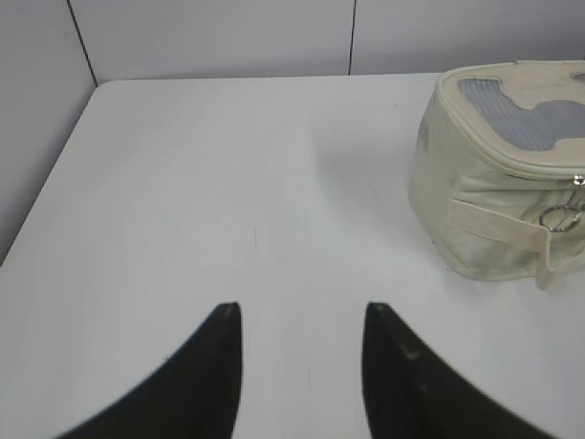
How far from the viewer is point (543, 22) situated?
580mm

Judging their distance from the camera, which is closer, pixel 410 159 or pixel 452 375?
pixel 452 375

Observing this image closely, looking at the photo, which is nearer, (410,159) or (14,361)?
(14,361)

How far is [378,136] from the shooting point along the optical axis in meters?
0.496

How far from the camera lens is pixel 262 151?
48.0 centimetres

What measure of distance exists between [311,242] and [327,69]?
0.986ft

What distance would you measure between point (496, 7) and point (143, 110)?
436 mm

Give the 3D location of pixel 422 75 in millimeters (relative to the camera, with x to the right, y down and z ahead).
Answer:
(164, -182, 588)

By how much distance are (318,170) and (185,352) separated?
37.7cm

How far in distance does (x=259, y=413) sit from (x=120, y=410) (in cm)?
24.1

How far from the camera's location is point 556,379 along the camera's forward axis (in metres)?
0.310

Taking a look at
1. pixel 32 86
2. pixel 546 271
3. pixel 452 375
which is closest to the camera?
pixel 452 375

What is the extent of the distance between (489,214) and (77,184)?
36.3cm

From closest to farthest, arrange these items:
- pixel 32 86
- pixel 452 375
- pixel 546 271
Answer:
pixel 452 375 < pixel 546 271 < pixel 32 86

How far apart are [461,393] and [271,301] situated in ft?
0.920

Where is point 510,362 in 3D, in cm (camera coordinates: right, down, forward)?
(14.6, 9.5, 31.9)

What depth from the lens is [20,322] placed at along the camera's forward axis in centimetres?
34.4

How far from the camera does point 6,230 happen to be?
418mm

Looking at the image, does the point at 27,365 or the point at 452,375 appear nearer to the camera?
the point at 452,375

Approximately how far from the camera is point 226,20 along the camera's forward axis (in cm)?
55.1

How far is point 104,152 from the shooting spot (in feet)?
1.580

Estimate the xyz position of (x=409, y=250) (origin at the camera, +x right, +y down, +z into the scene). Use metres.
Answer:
(0.096, 0.025, 0.386)

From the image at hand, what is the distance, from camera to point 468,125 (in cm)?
29.4
